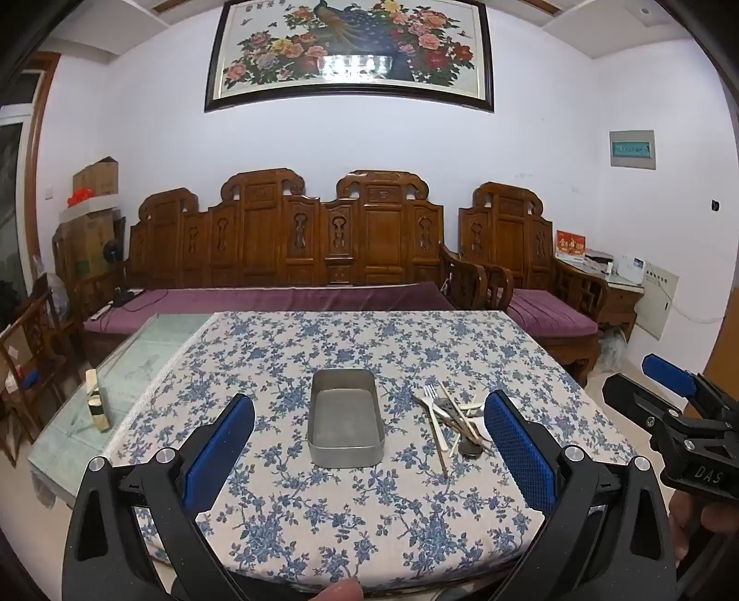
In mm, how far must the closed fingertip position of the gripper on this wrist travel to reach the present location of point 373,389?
443

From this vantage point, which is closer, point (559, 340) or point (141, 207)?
point (559, 340)

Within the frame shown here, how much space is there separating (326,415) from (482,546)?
0.37 m

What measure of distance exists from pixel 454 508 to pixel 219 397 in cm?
50.6

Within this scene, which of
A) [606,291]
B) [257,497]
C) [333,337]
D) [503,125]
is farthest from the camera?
[503,125]

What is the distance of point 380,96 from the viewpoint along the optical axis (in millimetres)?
1300

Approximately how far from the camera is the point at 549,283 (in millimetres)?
1615

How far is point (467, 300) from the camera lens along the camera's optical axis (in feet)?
3.90

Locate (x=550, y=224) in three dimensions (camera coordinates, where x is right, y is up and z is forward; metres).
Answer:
(1.221, 0.608, 1.564)

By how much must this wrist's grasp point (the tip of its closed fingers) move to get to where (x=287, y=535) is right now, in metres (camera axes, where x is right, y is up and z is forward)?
(-0.110, -0.264, 0.158)

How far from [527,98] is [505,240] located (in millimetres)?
1066

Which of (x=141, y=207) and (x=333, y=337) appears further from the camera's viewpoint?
(x=141, y=207)

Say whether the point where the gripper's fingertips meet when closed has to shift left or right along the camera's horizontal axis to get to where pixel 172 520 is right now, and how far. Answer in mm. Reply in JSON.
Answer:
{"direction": "left", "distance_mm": 46}

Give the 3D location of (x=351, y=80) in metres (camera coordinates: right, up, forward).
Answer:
(-0.104, 1.362, 1.239)

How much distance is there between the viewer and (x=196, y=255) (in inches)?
59.03

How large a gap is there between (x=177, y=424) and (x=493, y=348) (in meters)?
0.82

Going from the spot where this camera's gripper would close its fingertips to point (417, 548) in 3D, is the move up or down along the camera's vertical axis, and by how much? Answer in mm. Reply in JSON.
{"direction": "down", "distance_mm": 274}

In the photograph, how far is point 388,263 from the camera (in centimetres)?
158.1

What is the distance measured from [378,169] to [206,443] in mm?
1654

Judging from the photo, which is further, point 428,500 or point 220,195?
point 220,195

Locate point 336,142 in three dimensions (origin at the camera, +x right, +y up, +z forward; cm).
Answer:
(-18.3, 98.4, 140.3)

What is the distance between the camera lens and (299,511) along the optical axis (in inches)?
12.93

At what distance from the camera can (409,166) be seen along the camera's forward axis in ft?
4.84

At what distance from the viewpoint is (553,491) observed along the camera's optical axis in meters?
0.06

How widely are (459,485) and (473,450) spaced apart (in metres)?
0.08

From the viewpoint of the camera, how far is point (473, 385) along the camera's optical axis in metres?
0.61

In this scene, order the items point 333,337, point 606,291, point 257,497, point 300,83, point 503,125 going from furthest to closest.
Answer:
point 503,125 > point 300,83 > point 606,291 > point 333,337 > point 257,497
